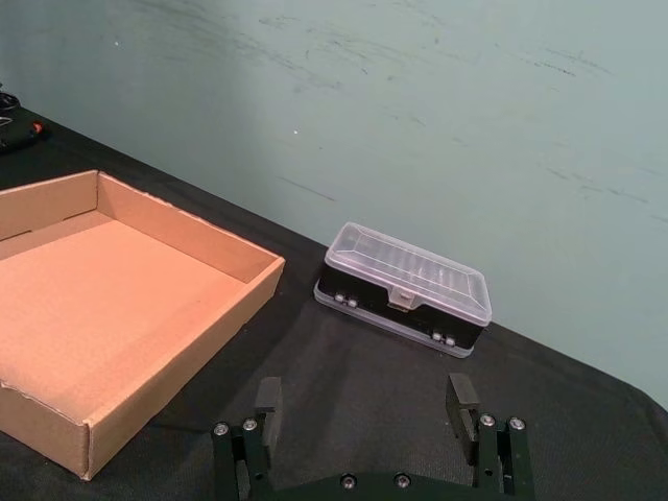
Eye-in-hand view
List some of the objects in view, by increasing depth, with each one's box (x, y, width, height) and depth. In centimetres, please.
- brown cardboard box: [0, 171, 284, 308]; 30.2 cm
- clear lidded plastic box: [325, 222, 167, 105]; 37.6 cm

